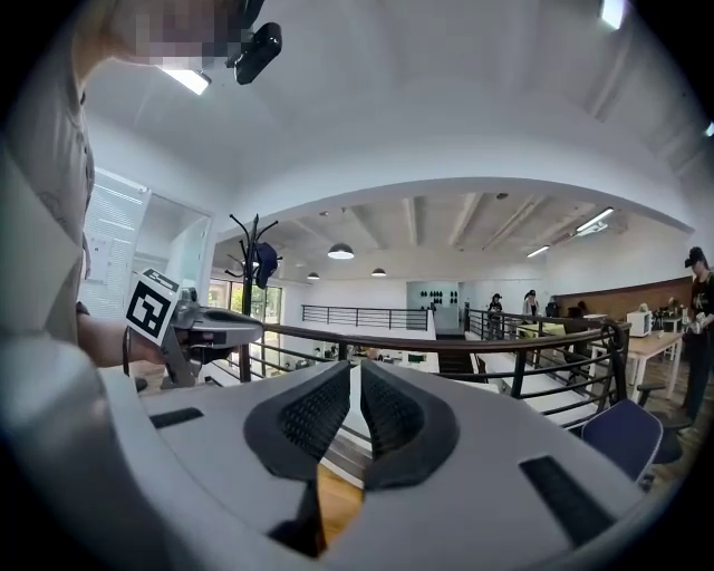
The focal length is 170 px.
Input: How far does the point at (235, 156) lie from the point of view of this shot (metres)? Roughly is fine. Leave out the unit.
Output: 1.9
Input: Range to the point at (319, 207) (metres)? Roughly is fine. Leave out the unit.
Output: 1.5
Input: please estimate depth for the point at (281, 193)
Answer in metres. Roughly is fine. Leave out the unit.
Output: 1.7
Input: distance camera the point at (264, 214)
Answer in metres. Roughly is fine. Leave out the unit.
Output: 1.7
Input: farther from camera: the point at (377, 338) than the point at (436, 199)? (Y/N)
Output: N.
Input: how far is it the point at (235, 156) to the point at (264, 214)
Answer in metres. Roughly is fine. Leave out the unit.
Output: 1.4
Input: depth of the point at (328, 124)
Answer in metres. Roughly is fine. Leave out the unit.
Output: 1.6
